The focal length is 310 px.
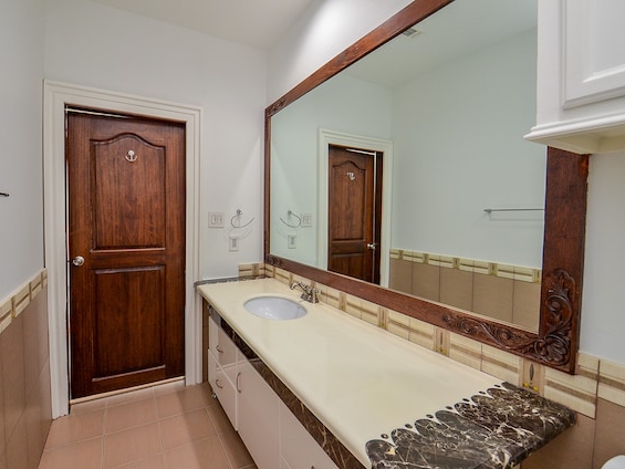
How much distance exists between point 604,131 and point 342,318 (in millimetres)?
1259

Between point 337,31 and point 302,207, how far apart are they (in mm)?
1037

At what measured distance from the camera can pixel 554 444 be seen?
35.0 inches

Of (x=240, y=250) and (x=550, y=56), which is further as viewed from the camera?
(x=240, y=250)

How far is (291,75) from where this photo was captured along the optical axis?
85.3 inches

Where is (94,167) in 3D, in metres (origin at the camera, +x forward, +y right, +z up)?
(1.98, -1.43, 0.44)

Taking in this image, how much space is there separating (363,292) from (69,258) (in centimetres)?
185

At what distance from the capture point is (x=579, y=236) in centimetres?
85

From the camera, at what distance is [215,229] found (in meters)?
2.35

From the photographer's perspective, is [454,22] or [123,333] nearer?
[454,22]

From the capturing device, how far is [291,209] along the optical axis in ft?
7.42

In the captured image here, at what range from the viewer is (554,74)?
2.07ft

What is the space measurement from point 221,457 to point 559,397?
158cm

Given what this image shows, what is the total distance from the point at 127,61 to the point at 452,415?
2.56 meters

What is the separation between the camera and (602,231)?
83cm

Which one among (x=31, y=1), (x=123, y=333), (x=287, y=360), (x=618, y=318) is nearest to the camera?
(x=618, y=318)

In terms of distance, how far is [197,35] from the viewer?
223 centimetres

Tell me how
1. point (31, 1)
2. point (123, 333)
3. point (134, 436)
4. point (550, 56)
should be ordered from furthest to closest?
1. point (123, 333)
2. point (134, 436)
3. point (31, 1)
4. point (550, 56)

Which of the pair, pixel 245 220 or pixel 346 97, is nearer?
pixel 346 97

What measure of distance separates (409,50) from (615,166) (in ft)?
2.84

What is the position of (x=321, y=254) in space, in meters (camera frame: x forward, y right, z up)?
(1.93, 0.05, -0.13)

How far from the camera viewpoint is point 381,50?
1437 mm

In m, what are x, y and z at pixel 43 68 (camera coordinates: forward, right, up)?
(1.77, -1.59, 0.98)
